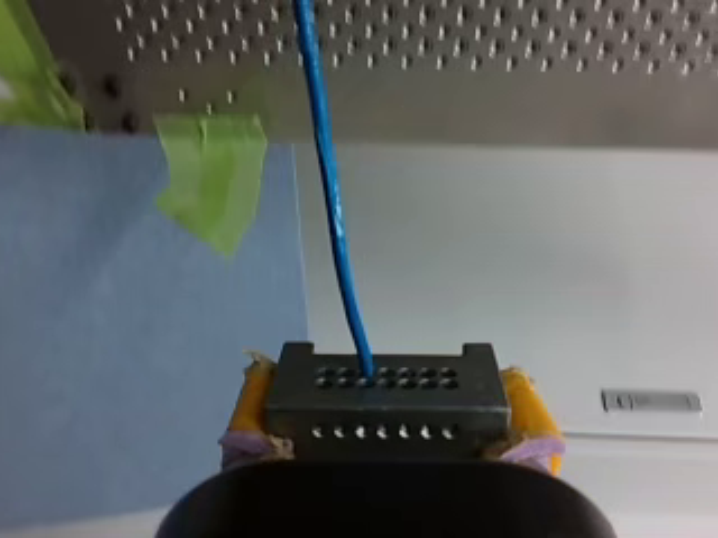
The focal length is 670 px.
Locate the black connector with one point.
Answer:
(384, 393)

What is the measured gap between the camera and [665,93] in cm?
39.9

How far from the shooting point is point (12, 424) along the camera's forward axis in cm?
71.4

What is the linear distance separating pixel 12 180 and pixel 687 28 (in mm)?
525

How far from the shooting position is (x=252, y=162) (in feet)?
1.536

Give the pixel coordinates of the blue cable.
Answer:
(335, 214)

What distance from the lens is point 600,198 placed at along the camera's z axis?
0.875m

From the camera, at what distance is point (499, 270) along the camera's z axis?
2.810ft

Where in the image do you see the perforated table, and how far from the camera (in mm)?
(530,54), 385 mm

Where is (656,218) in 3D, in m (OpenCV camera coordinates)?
(0.387, -0.066, 0.873)

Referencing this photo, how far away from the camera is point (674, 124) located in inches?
16.53

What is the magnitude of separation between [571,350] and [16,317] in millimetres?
620

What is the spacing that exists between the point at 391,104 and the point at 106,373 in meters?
0.450

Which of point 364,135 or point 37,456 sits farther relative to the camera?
point 37,456

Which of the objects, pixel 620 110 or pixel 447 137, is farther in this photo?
pixel 447 137

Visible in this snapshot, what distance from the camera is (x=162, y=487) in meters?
0.790

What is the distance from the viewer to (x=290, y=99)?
0.425 meters

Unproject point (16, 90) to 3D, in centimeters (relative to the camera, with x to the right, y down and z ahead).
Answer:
(-21.7, -11.3, 44.1)

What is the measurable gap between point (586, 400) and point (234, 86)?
595 mm

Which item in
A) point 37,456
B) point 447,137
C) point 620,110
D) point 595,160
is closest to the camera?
point 620,110
